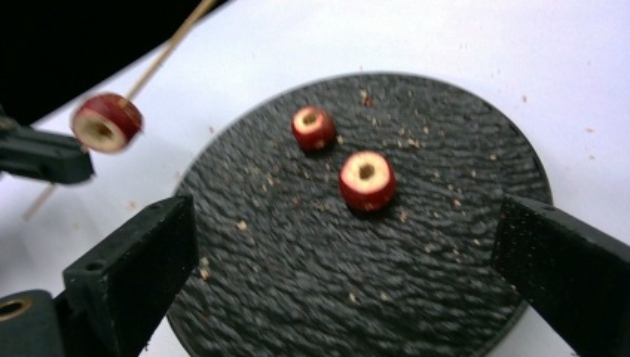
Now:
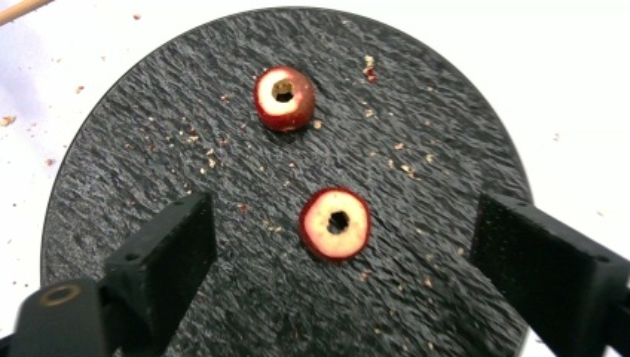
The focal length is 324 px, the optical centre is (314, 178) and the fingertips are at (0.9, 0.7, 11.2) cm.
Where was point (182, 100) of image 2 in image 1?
[243, 157]
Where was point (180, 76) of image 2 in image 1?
[241, 144]
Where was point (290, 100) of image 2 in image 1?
[315, 120]
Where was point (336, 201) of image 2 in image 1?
[360, 158]
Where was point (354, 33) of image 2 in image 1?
[349, 85]
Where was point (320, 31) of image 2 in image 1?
[327, 92]
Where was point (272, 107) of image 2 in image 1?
[305, 129]
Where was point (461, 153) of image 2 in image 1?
[449, 120]
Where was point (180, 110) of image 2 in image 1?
[242, 163]
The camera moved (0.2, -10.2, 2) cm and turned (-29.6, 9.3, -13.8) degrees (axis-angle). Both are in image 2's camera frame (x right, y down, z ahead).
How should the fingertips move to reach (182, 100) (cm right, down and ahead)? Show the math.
Match in image 1: (243, 157)
Lens distortion: small
Corrected for the turn = (243, 157) rotated by (29.6, -9.3, 13.8) degrees = (196, -72)
Parallax in y = -72 - 100 = -172 px
Pixels from centre = -72 - 178 = -250 px
Depth = (focal length * move down - pixels from centre * move ahead) / parallax = (324 * (-10.2) - (-250) * 2) / (-172) = (-3304.8 - (-500)) / (-172) = -2804.8 / (-172) = 16.3 cm
Right of the camera = (x - centre x) * depth / focal length = (182 - 314) * 16.3 / 324 = -6.6 cm
Down from the camera = (y - centre y) * depth / focal length = (100 - 178) * 16.3 / 324 = -3.9 cm
Offset = (right, down, depth) - fingertips = (-6.6, -3.9, 16.3) - (0.9, 0.7, 11.2) = (-7.5, -4.6, 5.1) cm
Between the fingers? no
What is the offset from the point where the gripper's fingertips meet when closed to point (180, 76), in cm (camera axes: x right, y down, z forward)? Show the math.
Match in image 1: (241, 144)
Lens distortion: small
Corrected for the turn = (241, 144) rotated by (29.6, -9.3, 13.8) degrees = (194, -93)
Parallax in y = -93 - 76 = -169 px
Pixels from centre = -93 - 178 = -271 px
Depth = (focal length * move down - pixels from centre * move ahead) / parallax = (324 * (-10.2) - (-271) * 2) / (-169) = (-3304.8 - (-542)) / (-169) = -2762.8 / (-169) = 16.3 cm
Right of the camera = (x - centre x) * depth / focal length = (180 - 314) * 16.3 / 324 = -6.7 cm
Down from the camera = (y - centre y) * depth / focal length = (76 - 178) * 16.3 / 324 = -5.1 cm
Offset = (right, down, depth) - fingertips = (-6.7, -5.1, 16.3) - (0.9, 0.7, 11.2) = (-7.6, -5.8, 5.1) cm
Between the fingers? no
